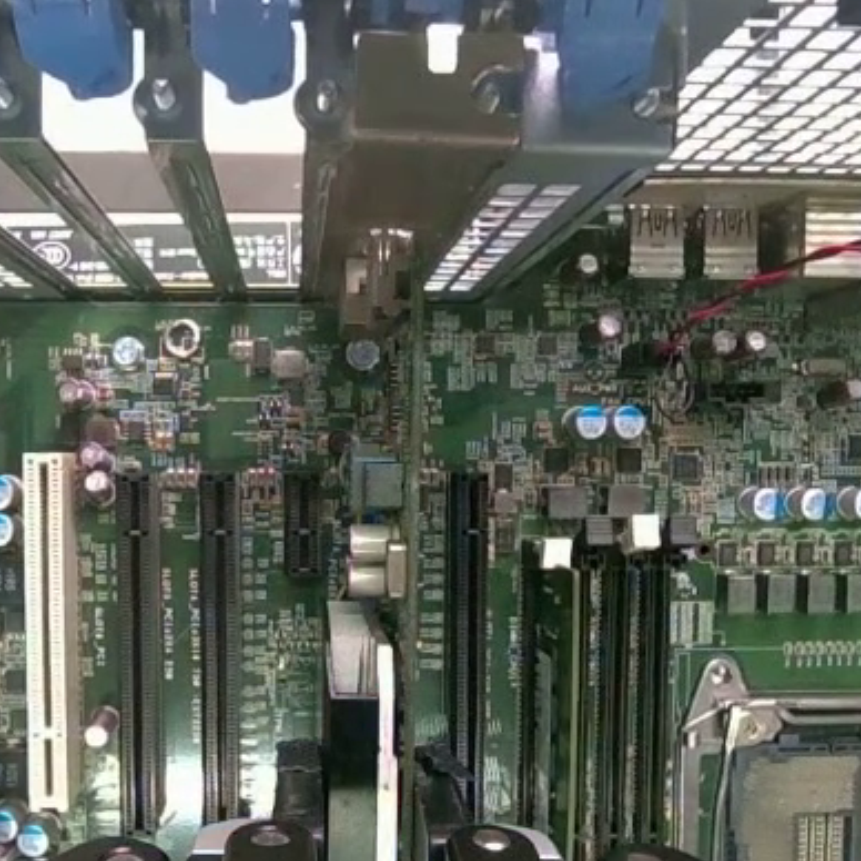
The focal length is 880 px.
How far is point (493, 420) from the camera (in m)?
0.221
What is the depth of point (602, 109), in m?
0.109
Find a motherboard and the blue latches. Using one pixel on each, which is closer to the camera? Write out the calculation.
Motherboard: at (61, 400), depth ≈ 21.7 cm
Blue latches: at (69, 12), depth ≈ 9.4 cm
Depths: 9.4 < 21.7
Answer: blue latches
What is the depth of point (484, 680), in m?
0.222
